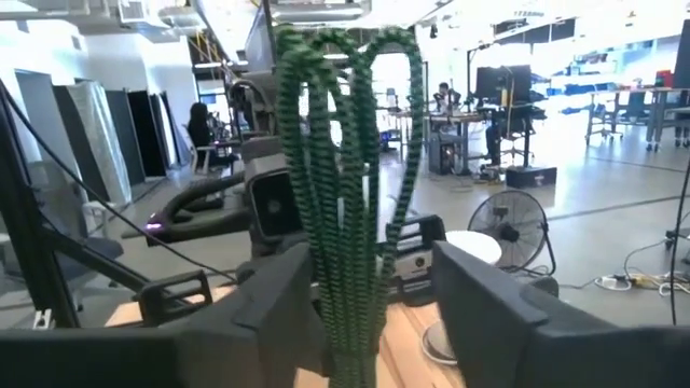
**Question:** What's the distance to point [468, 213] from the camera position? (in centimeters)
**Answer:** 355.6 cm

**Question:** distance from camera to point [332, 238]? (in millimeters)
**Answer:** 104 mm

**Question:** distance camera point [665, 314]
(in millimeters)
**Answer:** 1836 mm

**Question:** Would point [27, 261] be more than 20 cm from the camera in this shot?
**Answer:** yes

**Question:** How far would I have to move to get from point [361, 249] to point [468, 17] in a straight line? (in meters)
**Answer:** 5.941 m

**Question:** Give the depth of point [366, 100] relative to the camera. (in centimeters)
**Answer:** 9.2 cm

